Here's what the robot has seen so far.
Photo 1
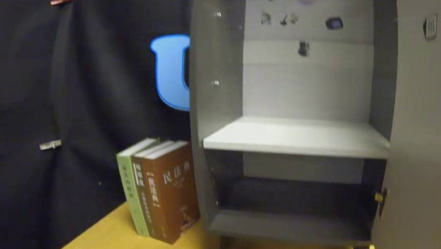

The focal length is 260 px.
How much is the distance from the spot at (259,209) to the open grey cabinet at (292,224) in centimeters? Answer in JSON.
{"estimate_cm": 4.9}
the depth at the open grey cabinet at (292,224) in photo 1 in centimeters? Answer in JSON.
{"estimate_cm": 26.2}
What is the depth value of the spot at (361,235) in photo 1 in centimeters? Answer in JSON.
{"estimate_cm": 22.2}
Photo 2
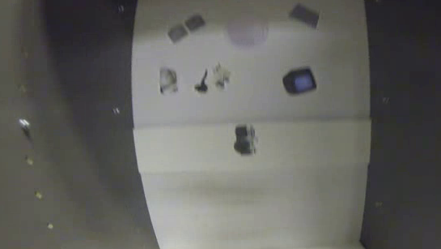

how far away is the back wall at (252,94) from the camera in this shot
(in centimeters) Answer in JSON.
{"estimate_cm": 34.5}
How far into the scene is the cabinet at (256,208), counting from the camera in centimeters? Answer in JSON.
{"estimate_cm": 34.0}
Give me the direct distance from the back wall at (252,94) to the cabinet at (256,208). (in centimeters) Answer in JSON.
{"estimate_cm": 17.6}
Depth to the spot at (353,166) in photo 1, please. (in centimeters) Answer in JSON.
{"estimate_cm": 33.2}
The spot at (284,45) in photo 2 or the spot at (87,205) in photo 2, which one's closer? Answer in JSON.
{"estimate": "spot at (87,205) in photo 2"}
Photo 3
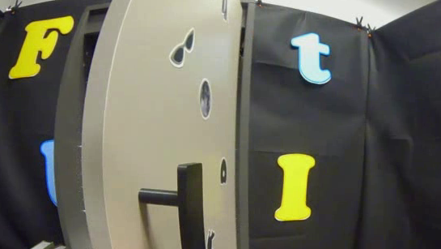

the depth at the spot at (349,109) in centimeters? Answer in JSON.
{"estimate_cm": 121.9}
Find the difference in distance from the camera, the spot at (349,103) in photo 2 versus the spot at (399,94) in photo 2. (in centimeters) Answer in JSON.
{"estimate_cm": 8.5}
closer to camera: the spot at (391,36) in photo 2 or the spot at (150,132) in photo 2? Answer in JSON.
{"estimate": "spot at (391,36) in photo 2"}
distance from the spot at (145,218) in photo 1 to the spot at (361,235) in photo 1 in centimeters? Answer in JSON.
{"estimate_cm": 28.2}
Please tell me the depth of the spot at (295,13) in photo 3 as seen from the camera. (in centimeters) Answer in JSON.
{"estimate_cm": 130.9}
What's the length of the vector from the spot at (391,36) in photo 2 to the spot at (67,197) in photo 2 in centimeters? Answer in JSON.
{"estimate_cm": 39.3}
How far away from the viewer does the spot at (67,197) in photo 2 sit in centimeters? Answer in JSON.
{"estimate_cm": 21.6}
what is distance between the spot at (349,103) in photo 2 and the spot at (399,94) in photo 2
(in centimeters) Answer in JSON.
{"estimate_cm": 8.8}
